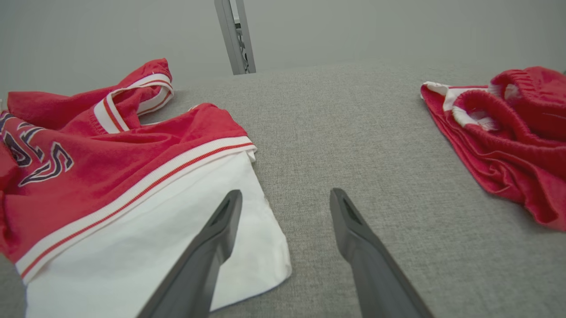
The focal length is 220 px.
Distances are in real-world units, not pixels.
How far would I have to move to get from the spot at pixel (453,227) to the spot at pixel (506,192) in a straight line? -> 4.2cm or so.
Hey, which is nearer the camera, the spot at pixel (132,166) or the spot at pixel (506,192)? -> The spot at pixel (506,192) is closest.
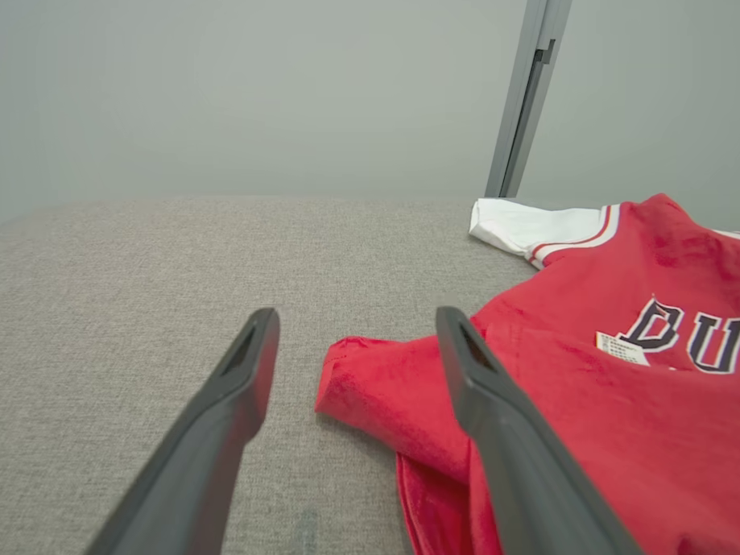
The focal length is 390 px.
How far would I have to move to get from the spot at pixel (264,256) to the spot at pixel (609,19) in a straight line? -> 65.6cm or so.
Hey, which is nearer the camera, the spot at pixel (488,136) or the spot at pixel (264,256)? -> The spot at pixel (264,256) is closest.
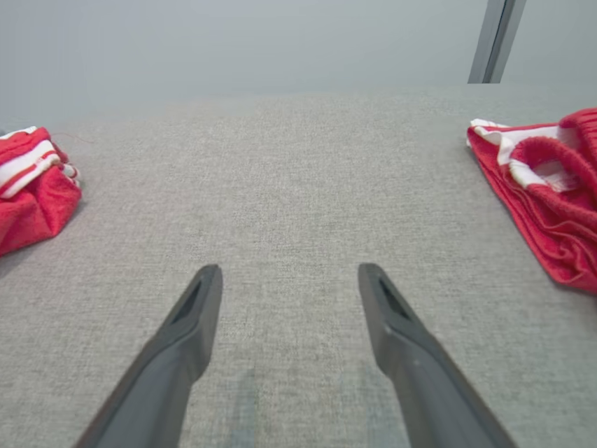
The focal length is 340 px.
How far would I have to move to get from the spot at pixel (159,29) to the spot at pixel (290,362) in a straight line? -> 65.1cm or so.
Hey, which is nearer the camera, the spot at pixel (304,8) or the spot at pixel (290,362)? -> The spot at pixel (290,362) is closest.
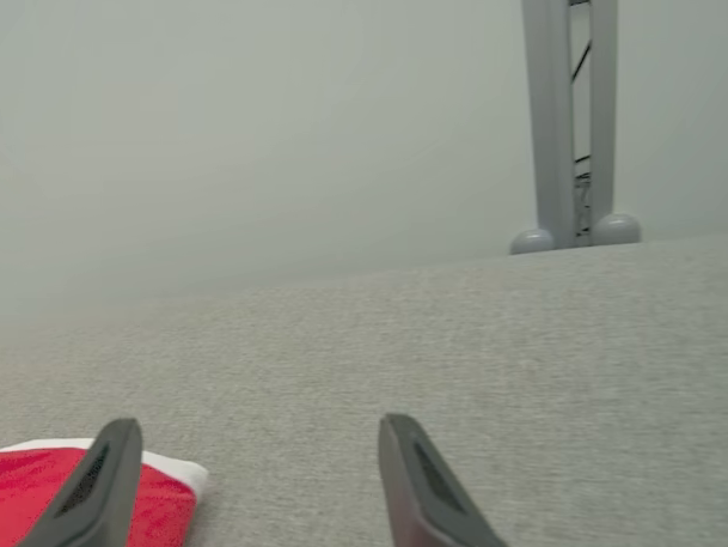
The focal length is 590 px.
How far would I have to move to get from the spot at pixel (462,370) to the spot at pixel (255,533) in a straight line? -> 10.6cm or so.
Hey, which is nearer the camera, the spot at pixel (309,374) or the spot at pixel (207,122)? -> The spot at pixel (309,374) is closest.
